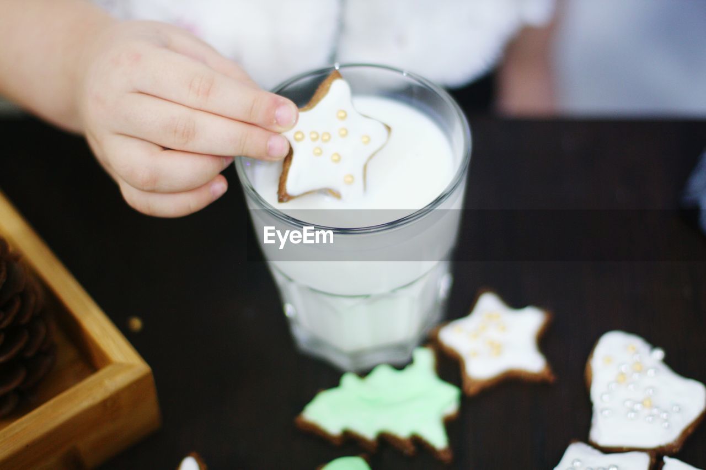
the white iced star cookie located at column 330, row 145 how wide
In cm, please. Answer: 4 centimeters
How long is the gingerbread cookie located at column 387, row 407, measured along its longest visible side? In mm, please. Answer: 62 millimeters
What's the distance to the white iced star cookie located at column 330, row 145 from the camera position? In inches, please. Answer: 13 inches
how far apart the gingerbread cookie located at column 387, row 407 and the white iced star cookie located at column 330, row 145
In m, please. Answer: 0.10 meters
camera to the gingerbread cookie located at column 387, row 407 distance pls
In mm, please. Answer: 358 millimeters
